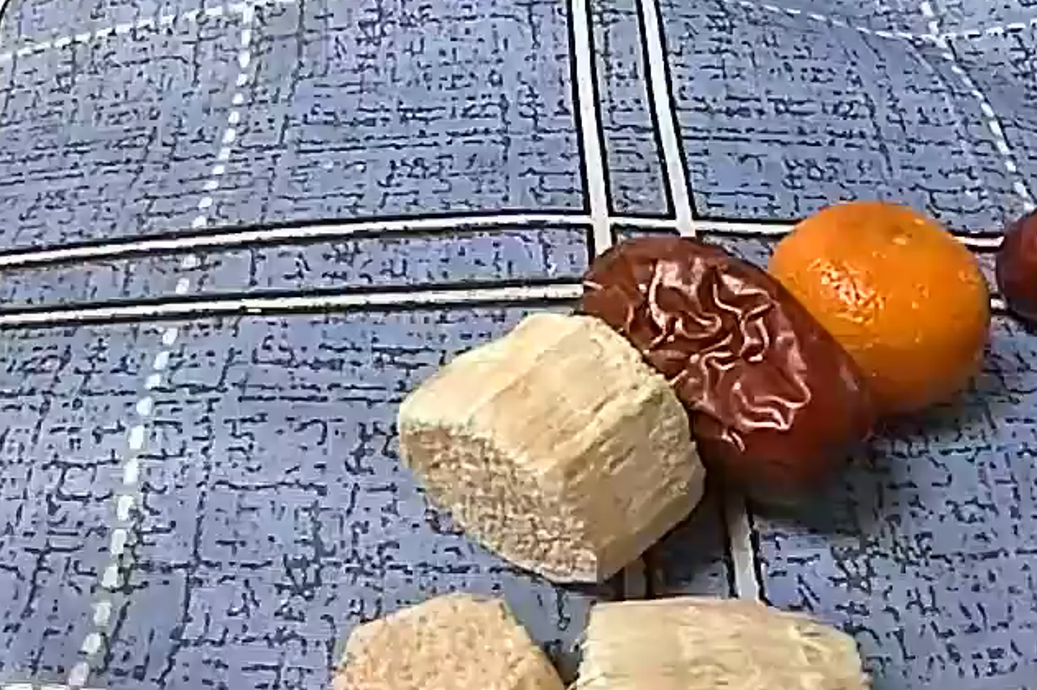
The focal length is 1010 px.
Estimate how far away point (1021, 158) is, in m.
0.181
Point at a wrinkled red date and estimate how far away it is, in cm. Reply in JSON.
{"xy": [771, 393], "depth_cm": 11.9}
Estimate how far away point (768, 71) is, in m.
0.189
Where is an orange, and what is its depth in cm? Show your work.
Location: (889, 281)
Opposite edges: (827, 208), (967, 381)
Apparent size = √((967 - 827)² + (381 - 208)²) = 223 px
Real size ≈ 3.1 cm
Distance from the camera = focal length · real size / apparent size = 1010 · 3.1 / 223 = 14.0 cm
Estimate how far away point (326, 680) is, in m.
0.119
